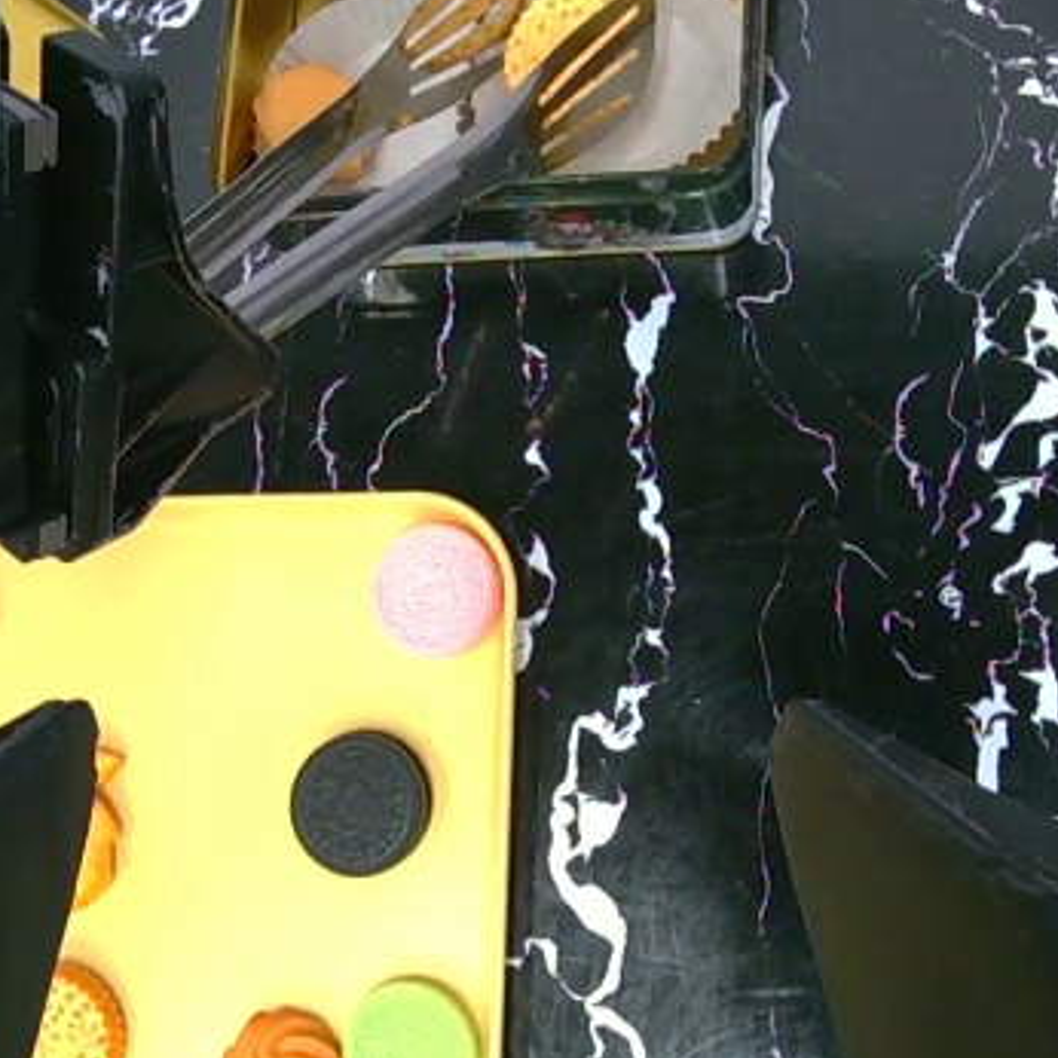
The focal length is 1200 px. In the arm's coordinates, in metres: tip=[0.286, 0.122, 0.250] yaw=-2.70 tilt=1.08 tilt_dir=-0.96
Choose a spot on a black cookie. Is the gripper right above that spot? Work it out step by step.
Black cookie: pixel (359, 808)
Spot straight below the gripper: (673, 771)
Gap right in the image ≈ -0.098 m
Gap up in the image ≈ -0.010 m
Image right, in the arm's axes = (cos(yaw), sin(yaw)) = (cos(-2.70), sin(-2.70)) = (-0.904, -0.427)
Image up, in the arm's axes = (-sin(yaw), cos(yaw)) = (0.427, -0.904)
Move = gap right · image right + gap up · image up = -0.098 · (-0.904, -0.427) + (-0.010) · (0.427, -0.904) = (0.084, 0.051) m
Target = tip + move = (0.286, 0.122) + (0.084, 0.051) = (0.370, 0.173) m
Distance to move = √(0.084² + 0.051²) = 0.098 m
Lined up (within 0.02 m)? 0.098 ≥ 0.02, so no
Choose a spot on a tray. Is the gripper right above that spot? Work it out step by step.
Tray: pixel (224, 646)
Spot straight below the gripper: (673, 771)
Gap right in the image ≈ -0.152 m
Gap up in the image ≈ 0.045 m
Image right, in the arm's axes = (cos(yaw), sin(yaw)) = (cos(-2.70), sin(-2.70)) = (-0.904, -0.427)
Image up, in the arm's axes = (-sin(yaw), cos(yaw)) = (0.427, -0.904)
Move = gap right · image right + gap up · image up = -0.152 · (-0.904, -0.427) + 0.045 · (0.427, -0.904) = (0.157, 0.024) m
Target = tip + move = (0.286, 0.122) + (0.157, 0.024) = (0.443, 0.146) m
Distance to move = √(0.157² + 0.024²) = 0.159 m
Lined up (within 0.02 m)? 0.159 ≥ 0.02, so no
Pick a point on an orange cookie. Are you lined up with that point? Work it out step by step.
Orange cookie: pixel (81, 1038)
Spot straight below the gripper: (673, 771)
Gap right in the image ≈ -0.199 m
Gap up in the image ≈ -0.087 m
Image right, in the arm's axes = (cos(yaw), sin(yaw)) = (cos(-2.70), sin(-2.70)) = (-0.904, -0.427)
Image up, in the arm's axes = (-sin(yaw), cos(yaw)) = (0.427, -0.904)
Move = gap right · image right + gap up · image up = -0.199 · (-0.904, -0.427) + (-0.087) · (0.427, -0.904) = (0.143, 0.164) m
Target = tip + move = (0.286, 0.122) + (0.143, 0.164) = (0.429, 0.286) m
Distance to move = √(0.143² + 0.164²) = 0.218 m
Lined up (within 0.02 m)? 0.218 ≥ 0.02, so no
